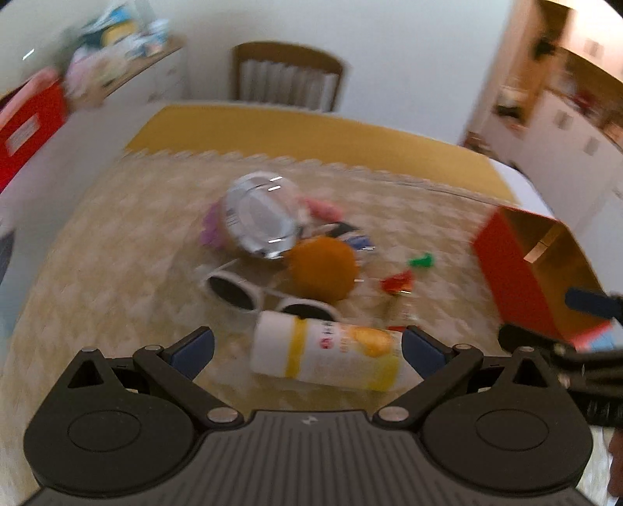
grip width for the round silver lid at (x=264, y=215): 7 centimeters
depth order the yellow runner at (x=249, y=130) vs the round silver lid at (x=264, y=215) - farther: The yellow runner
